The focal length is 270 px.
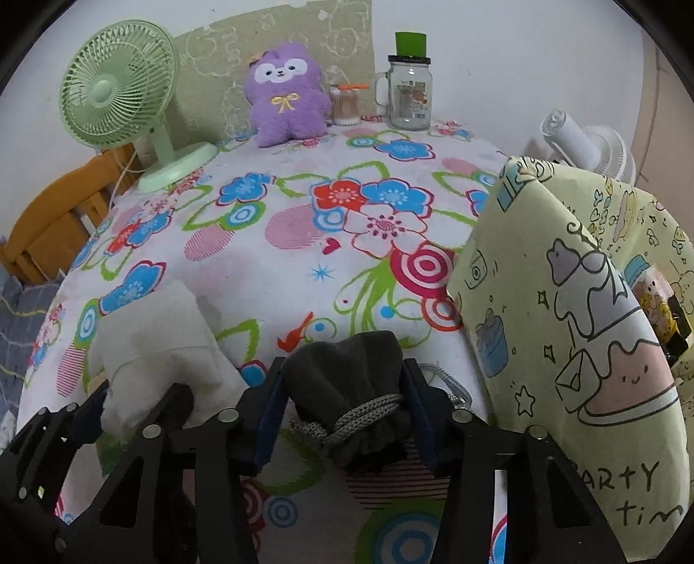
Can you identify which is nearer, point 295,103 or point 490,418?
point 490,418

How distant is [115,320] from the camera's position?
101 mm

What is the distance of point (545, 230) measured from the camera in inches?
2.52

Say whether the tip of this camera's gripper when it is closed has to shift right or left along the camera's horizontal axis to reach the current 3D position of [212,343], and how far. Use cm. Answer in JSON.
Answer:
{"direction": "left", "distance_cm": 7.2}

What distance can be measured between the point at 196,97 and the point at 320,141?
0.319 metres

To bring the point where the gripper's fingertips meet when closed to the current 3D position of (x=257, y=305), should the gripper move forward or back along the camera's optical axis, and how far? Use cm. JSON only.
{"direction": "forward", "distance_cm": 4.3}

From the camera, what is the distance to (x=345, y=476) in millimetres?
105

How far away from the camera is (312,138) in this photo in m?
0.382

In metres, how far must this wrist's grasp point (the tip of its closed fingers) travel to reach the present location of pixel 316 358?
0.030

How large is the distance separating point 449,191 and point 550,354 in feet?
0.747

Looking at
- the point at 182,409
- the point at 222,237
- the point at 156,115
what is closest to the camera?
the point at 182,409

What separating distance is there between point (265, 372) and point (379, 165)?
268mm

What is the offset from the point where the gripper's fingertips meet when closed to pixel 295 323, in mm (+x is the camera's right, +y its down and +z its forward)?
(-31, -21, 32)

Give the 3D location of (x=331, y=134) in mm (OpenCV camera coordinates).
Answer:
(-22, -274, 390)

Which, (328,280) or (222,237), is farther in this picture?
(222,237)

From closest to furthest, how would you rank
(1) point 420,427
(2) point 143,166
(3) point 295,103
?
(1) point 420,427 < (3) point 295,103 < (2) point 143,166

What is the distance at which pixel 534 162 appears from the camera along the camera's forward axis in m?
0.079

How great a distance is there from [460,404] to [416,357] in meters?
0.036

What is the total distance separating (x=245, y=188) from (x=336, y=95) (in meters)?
0.268

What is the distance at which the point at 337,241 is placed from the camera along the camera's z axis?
0.673ft

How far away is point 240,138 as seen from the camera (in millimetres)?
446

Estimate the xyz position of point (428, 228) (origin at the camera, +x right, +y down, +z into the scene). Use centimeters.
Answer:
(6.9, -5.7, 21.0)

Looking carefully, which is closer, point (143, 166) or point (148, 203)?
point (148, 203)

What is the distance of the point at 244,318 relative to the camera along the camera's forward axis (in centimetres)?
16.6

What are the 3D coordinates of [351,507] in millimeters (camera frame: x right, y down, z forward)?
(3, 97, 95)

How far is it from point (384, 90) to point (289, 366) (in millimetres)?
579

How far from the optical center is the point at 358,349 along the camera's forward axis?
0.349 feet
